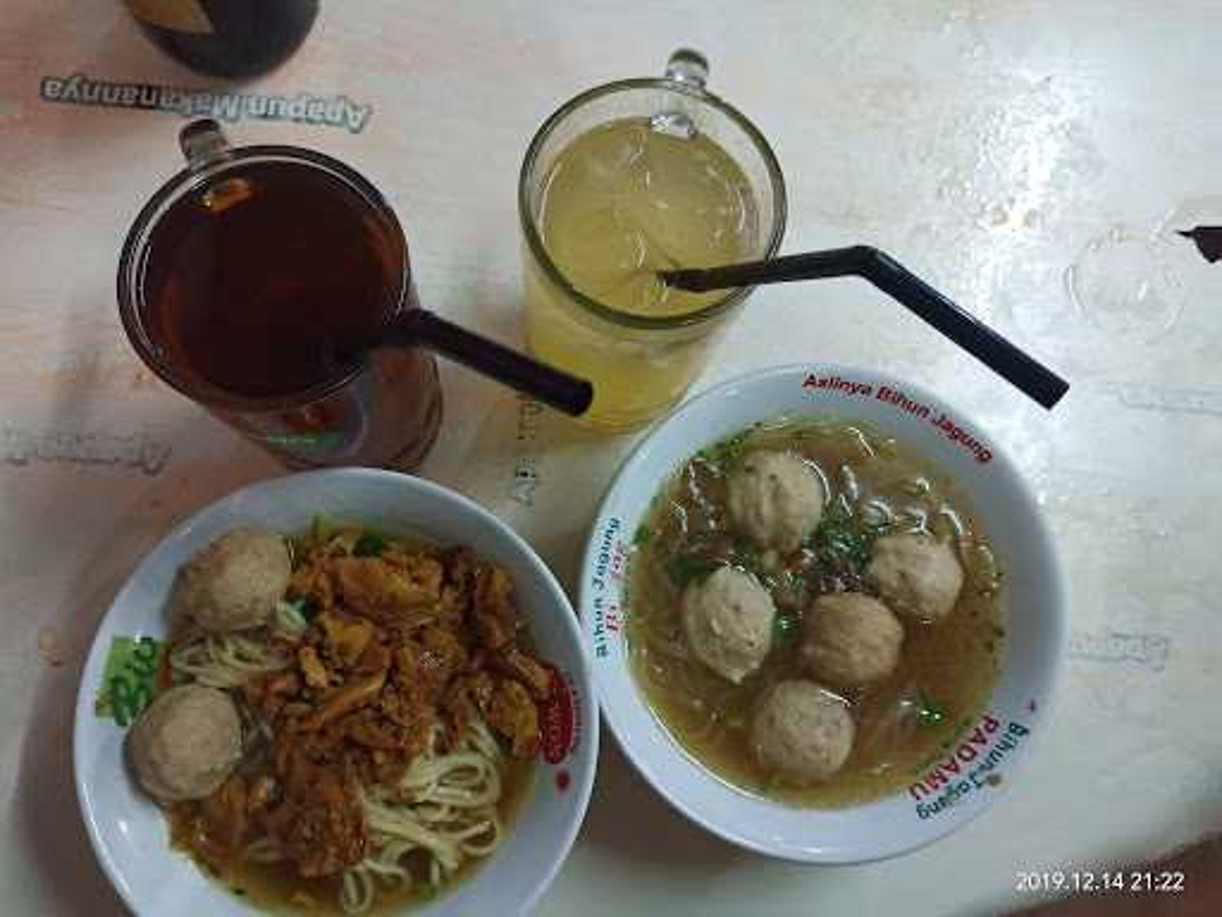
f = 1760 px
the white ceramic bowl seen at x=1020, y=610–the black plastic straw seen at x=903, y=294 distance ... 5.5 inches
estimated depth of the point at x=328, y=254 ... 22.3 inches
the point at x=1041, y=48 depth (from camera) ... 27.9 inches
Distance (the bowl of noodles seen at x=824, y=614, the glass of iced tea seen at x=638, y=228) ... 5.8 inches
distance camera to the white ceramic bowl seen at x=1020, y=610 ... 24.2 inches
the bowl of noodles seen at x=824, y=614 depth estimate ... 24.0 inches
